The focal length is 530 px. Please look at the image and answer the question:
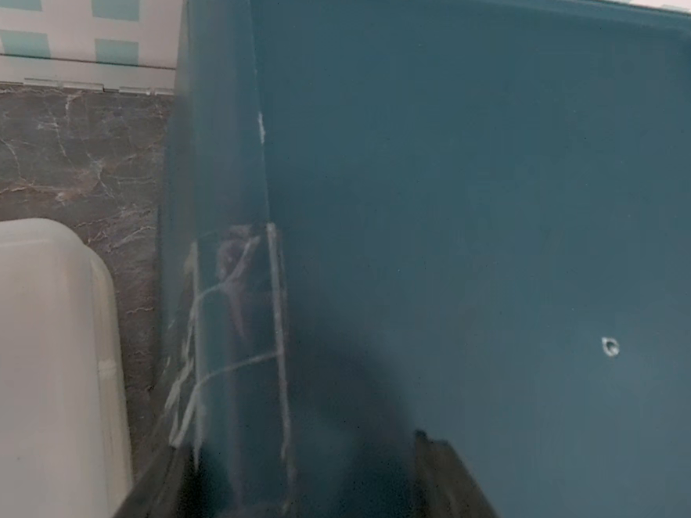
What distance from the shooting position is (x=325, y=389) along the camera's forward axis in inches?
4.00

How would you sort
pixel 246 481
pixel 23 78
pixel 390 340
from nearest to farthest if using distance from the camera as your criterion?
pixel 246 481 → pixel 390 340 → pixel 23 78

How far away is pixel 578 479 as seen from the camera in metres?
0.12

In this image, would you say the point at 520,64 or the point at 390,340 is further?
the point at 520,64

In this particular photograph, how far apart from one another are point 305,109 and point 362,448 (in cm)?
6.8

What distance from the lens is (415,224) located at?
121 mm

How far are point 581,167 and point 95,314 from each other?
16.2 centimetres

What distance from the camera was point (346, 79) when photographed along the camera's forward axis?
0.414 feet

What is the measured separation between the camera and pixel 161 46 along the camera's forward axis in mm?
351

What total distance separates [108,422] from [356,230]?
11.4 cm

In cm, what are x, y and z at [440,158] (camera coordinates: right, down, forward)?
(2.3, -2.4, 13.0)

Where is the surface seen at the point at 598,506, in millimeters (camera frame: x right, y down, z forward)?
(50, 45, 118)

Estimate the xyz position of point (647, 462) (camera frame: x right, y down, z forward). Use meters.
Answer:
(0.064, 0.040, 0.127)

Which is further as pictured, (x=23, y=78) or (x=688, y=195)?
(x=23, y=78)

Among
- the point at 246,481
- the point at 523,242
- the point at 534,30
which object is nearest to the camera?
the point at 246,481

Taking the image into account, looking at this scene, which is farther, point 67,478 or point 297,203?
point 67,478

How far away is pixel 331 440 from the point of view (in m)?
0.10

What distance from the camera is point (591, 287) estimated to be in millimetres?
137

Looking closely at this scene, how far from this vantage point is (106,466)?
0.17 metres

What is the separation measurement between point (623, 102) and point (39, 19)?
334 mm

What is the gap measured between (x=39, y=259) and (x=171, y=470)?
0.12 meters

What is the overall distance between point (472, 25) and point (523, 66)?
1.8cm

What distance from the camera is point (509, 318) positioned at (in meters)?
0.12
